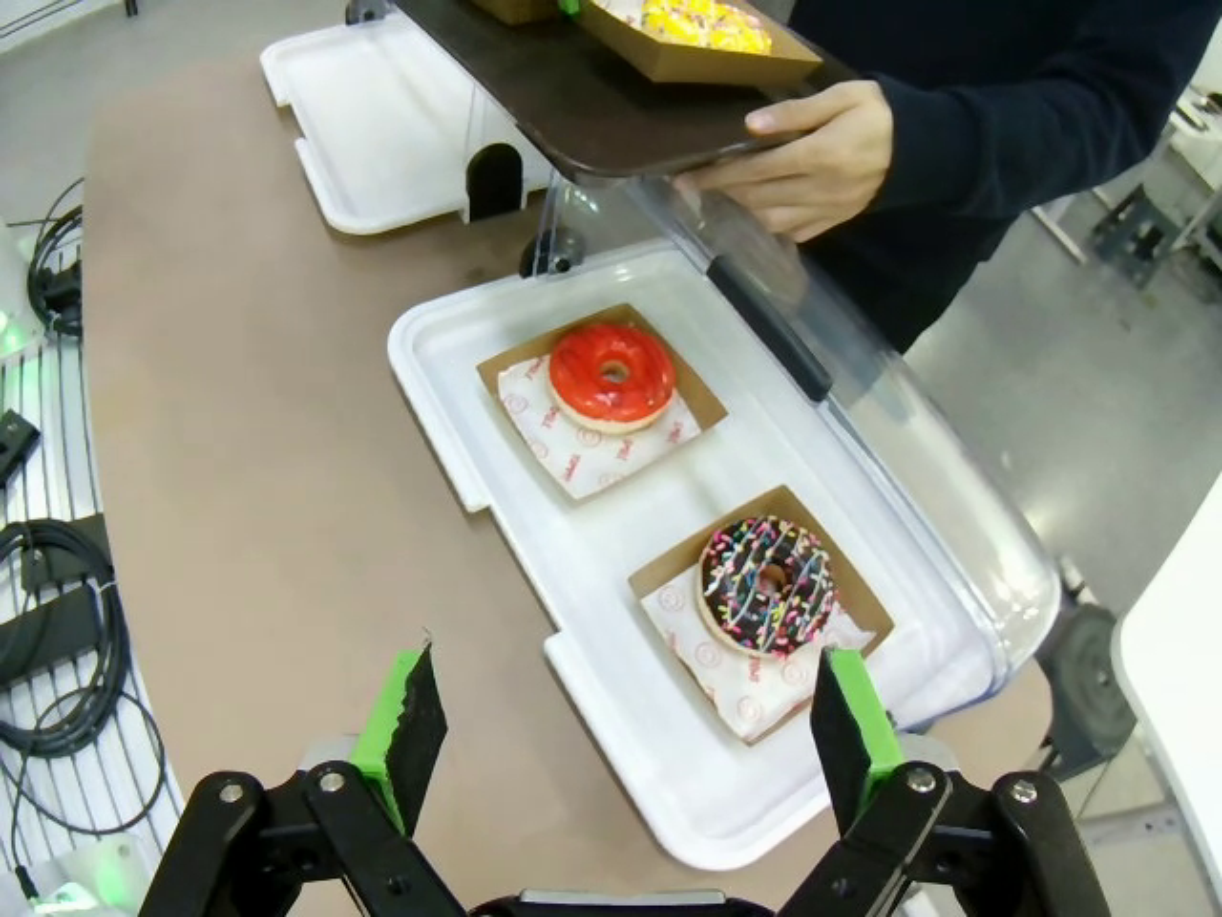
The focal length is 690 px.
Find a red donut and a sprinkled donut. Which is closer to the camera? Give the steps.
Red donut: pixel (613, 371), depth ≈ 50.7 cm
Sprinkled donut: pixel (766, 597), depth ≈ 42.7 cm
Depths: 42.7 < 50.7
Closer to the camera: sprinkled donut
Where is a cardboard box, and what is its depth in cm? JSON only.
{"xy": [663, 62], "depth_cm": 35.5}
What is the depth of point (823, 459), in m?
0.52
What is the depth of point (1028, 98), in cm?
35.7
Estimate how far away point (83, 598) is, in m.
0.49
